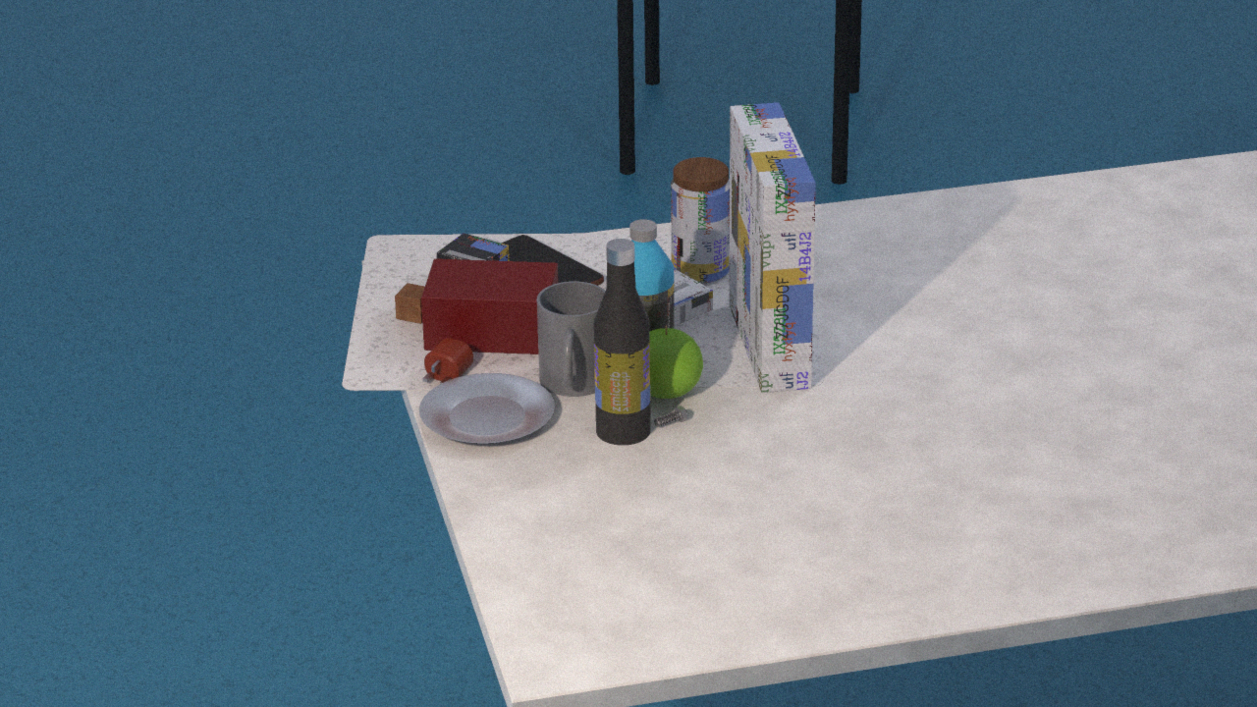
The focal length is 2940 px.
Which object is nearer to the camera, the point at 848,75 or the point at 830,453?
the point at 830,453

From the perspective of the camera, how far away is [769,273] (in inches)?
126.59

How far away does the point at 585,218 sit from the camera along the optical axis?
512.5 cm

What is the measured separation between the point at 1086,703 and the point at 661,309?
983 millimetres

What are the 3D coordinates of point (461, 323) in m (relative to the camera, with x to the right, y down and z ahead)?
(-0.191, -0.034, 3.360)

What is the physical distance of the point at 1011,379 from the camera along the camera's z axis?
3312 millimetres

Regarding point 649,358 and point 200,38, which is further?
point 200,38

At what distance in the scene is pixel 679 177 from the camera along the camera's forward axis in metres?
3.454

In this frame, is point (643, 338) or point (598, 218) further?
point (598, 218)

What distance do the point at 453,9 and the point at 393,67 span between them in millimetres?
294

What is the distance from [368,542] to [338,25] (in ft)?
6.104

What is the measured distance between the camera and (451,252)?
347.8 cm

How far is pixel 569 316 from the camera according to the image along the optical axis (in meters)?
3.238

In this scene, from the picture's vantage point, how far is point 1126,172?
375.4 centimetres

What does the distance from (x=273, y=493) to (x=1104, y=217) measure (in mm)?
1386

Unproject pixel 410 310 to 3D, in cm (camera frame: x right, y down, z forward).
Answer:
(-25.4, -5.0, 343.2)

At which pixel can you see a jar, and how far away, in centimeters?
(700, 219), 346.3 centimeters

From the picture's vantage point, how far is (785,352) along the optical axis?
3269 mm

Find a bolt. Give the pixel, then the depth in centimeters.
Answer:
(672,416), 323.1 centimeters
